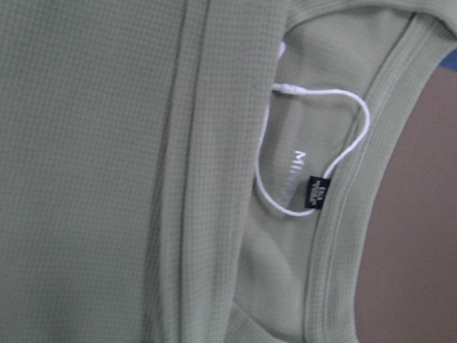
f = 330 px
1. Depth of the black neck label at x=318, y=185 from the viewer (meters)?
0.150 meters.
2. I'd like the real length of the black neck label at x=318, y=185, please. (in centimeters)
1.4 centimeters.
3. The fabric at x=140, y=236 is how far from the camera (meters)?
0.137 meters.
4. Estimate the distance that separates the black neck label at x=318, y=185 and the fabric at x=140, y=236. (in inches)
3.2 inches.
